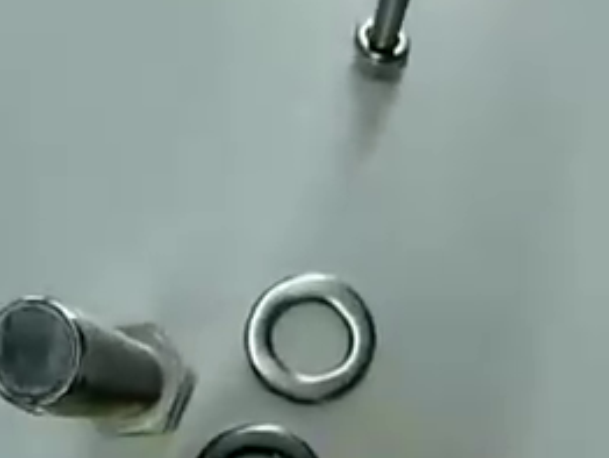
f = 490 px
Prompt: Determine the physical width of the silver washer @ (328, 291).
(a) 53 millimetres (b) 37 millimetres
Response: b

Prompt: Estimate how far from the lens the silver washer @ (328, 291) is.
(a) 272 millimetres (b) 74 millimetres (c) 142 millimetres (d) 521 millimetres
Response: c

